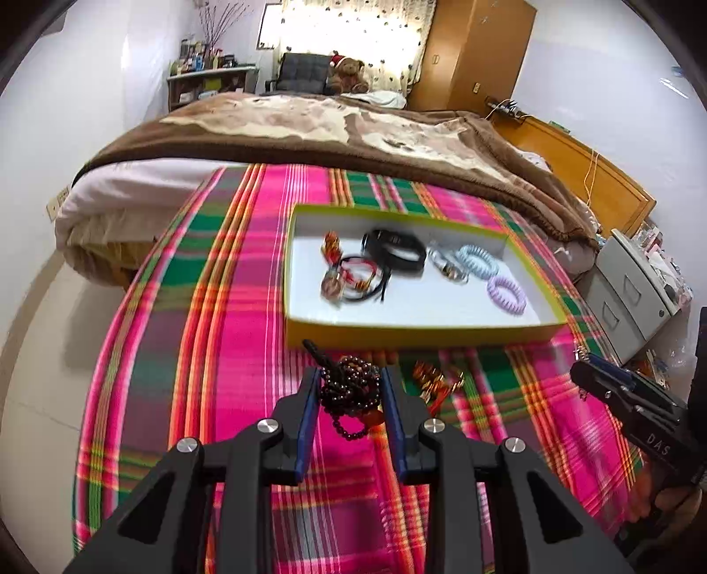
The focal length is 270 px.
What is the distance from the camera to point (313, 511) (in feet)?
0.386

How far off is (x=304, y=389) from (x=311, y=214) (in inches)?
8.22

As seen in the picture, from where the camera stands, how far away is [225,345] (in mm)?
175

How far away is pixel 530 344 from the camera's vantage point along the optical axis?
23.4 cm

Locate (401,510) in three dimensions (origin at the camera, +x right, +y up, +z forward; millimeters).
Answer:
(31, -122, 124)

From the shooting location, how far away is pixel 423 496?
5.18 inches

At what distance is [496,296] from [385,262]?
12.7 cm

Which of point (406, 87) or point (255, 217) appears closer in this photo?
point (255, 217)

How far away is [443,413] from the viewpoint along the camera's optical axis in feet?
0.567

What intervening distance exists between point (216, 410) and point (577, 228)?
1.014 m

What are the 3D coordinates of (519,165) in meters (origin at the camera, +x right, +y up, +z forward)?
(0.778, 0.634, 0.943)

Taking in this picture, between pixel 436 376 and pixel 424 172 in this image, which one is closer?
pixel 436 376

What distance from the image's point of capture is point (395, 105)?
6.107 feet

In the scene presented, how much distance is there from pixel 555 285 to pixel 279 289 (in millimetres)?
382

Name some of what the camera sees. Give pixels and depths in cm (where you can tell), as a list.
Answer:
- red knotted charm (435,382): 18.2 cm
- grey drawer cabinet (632,300)
- plaid cloth (185,309): 18.5 cm
- brown blanket (332,128)
- dark beaded bracelet (351,389)
- yellow-green tray (420,329): 17.8 cm

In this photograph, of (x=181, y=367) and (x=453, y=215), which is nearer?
(x=181, y=367)

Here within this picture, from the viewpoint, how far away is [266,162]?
47.9 centimetres

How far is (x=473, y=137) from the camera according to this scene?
1254 mm
